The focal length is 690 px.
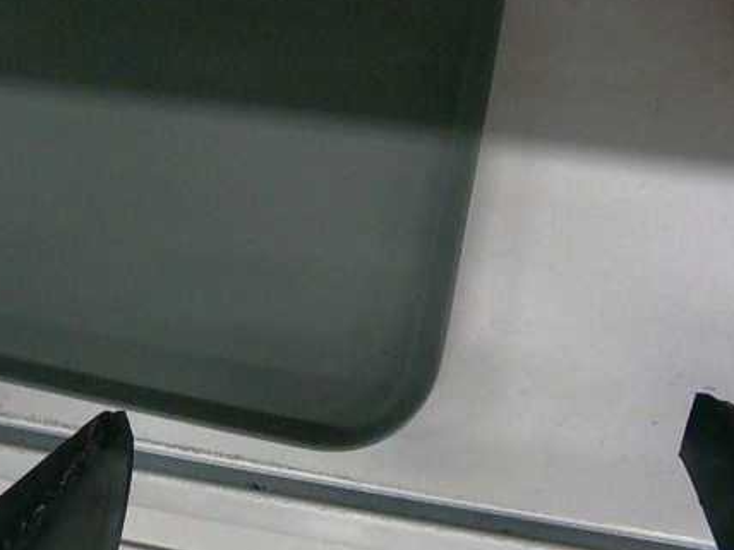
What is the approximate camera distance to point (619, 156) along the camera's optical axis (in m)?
0.25

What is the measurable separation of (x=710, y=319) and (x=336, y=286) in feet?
0.40

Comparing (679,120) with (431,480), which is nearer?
(431,480)

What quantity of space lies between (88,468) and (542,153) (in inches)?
8.22

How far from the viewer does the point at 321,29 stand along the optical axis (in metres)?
0.28

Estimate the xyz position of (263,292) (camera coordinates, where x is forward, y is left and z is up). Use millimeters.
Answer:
(232, 35, -6)

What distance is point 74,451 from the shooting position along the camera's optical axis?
0.09 meters

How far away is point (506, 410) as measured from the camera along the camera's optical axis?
212mm

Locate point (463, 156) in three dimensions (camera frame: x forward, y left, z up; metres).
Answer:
(0.252, -0.035, 0.043)

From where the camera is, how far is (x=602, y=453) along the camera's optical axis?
20.6cm

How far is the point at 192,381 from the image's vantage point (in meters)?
0.22

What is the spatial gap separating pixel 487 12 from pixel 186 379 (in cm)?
18.8

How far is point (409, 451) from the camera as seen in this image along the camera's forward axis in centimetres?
20.7

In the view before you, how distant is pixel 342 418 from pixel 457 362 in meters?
0.04

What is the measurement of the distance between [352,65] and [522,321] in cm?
12.2

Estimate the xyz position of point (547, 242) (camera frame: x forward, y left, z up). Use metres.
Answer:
(0.239, -0.062, 0.011)

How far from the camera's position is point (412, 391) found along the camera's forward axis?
0.698 feet

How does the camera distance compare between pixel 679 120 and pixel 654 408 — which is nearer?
pixel 654 408

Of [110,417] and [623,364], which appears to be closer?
[110,417]

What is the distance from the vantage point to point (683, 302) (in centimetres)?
22.9

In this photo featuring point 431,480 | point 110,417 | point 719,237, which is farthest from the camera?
point 719,237

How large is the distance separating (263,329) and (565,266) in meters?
0.10

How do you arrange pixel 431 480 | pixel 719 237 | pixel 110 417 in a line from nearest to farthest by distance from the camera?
1. pixel 110 417
2. pixel 431 480
3. pixel 719 237
